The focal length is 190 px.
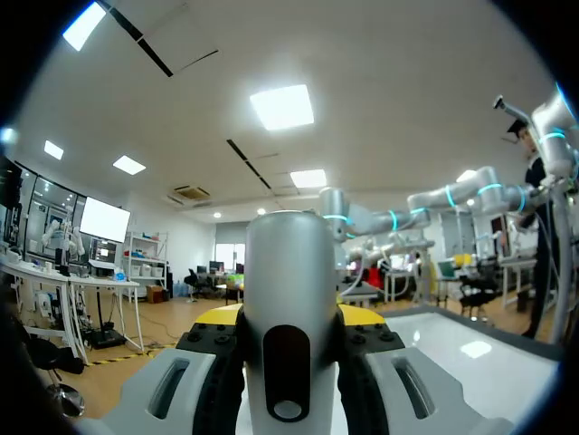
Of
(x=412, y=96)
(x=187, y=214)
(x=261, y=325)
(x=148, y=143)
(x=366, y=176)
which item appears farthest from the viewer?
(x=187, y=214)

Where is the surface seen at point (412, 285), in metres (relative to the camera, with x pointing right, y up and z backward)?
(2.990, -1.527, -3.985)

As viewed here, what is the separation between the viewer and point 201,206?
4658mm

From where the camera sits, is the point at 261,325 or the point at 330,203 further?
the point at 330,203

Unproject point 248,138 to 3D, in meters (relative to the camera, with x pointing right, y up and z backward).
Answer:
(-0.617, 1.162, -2.360)

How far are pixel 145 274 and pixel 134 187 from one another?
202.3 cm

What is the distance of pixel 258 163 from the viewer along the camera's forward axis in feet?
9.89

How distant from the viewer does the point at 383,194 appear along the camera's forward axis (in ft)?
13.23

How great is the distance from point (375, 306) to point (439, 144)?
11.117ft

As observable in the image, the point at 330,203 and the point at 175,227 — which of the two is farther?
the point at 175,227

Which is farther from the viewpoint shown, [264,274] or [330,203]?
[330,203]

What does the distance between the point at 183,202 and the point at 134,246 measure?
1753mm

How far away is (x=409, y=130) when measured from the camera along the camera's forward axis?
80.40 inches

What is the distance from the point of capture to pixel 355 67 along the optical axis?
127.9cm

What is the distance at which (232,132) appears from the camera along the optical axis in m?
2.21

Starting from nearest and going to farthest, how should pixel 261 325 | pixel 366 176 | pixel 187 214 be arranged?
1. pixel 261 325
2. pixel 366 176
3. pixel 187 214

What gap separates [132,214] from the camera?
11.202 feet

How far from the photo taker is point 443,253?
4186 mm

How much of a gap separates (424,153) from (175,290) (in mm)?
6438

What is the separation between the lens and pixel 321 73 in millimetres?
1404

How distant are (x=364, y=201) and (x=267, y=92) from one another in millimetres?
3536

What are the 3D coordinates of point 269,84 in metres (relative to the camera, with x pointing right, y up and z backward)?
(-0.248, 1.390, -1.534)

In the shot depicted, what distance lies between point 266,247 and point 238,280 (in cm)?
230.1
